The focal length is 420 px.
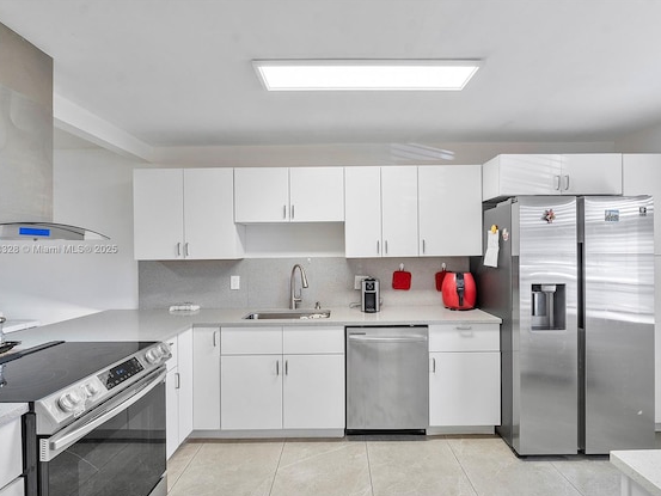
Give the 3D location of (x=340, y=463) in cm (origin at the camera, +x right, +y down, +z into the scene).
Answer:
(7, 147, 289)

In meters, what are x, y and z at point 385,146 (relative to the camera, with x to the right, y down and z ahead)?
(0.51, -0.95, 3.94)

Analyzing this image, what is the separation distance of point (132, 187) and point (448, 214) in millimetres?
2892

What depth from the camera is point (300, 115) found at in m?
3.08

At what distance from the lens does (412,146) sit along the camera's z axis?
3.92 m

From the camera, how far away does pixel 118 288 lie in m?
4.00

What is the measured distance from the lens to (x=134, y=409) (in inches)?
82.7

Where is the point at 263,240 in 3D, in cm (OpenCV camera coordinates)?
(-62, -7, 396)

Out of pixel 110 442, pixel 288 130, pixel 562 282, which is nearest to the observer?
pixel 110 442

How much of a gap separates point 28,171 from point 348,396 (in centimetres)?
246

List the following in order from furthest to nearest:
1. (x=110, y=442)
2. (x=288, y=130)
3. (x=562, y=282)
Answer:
(x=288, y=130)
(x=562, y=282)
(x=110, y=442)

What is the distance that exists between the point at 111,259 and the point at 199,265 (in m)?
0.80

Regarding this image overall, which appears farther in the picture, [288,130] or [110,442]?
[288,130]

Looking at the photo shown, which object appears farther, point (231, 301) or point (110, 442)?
point (231, 301)

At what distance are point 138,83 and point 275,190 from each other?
4.44ft

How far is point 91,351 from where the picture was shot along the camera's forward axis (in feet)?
7.44

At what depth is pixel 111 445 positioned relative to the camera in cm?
190

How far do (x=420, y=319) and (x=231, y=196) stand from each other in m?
1.85

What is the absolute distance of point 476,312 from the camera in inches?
136

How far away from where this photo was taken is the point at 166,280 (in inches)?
156

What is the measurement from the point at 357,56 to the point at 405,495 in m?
2.48

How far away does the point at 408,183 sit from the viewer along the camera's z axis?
11.7ft

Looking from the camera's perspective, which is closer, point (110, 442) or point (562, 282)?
point (110, 442)
